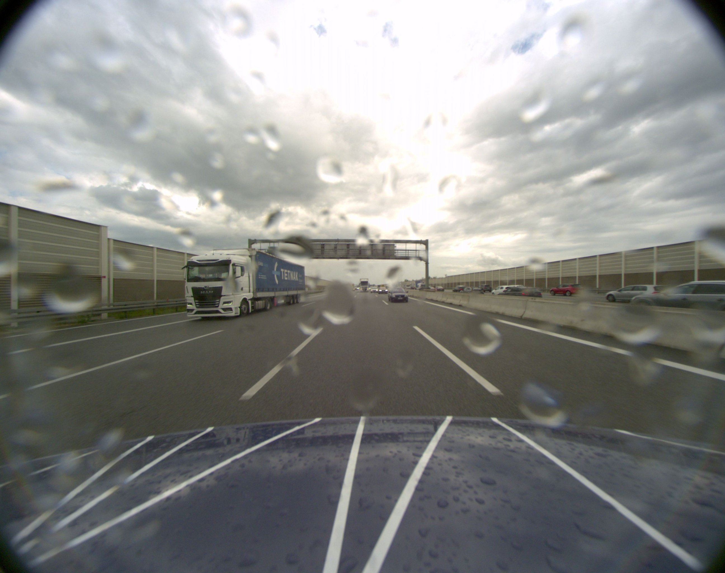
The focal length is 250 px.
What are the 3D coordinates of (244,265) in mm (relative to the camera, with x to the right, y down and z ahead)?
(-6843, -1378, 14612)

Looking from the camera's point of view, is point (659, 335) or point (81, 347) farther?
point (81, 347)

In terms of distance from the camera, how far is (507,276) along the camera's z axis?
2641 inches

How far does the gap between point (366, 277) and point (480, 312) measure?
6393 cm

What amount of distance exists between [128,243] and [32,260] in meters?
9.87

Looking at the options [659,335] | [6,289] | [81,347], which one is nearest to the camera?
[659,335]

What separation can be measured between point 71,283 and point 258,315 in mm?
9530

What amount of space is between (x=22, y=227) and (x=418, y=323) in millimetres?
18761

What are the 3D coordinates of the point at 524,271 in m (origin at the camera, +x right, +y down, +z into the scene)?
(37.35, -4.22, 59.38)

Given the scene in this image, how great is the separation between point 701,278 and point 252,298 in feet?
139

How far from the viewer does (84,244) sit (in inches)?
568

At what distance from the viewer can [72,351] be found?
24.2ft

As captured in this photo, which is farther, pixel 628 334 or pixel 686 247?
pixel 686 247

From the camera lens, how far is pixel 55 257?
1308 centimetres

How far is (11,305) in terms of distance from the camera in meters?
11.3

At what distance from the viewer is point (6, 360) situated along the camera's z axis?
21.6 ft

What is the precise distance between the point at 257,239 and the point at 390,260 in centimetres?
2000

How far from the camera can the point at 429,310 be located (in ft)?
54.6

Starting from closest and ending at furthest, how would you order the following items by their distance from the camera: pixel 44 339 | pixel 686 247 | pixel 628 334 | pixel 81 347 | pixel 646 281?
pixel 628 334 → pixel 81 347 → pixel 44 339 → pixel 686 247 → pixel 646 281

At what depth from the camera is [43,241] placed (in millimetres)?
12585

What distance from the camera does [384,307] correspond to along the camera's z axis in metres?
20.1

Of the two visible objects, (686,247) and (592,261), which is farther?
(592,261)

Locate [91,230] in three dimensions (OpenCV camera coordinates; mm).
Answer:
(-15822, -3389, 14770)
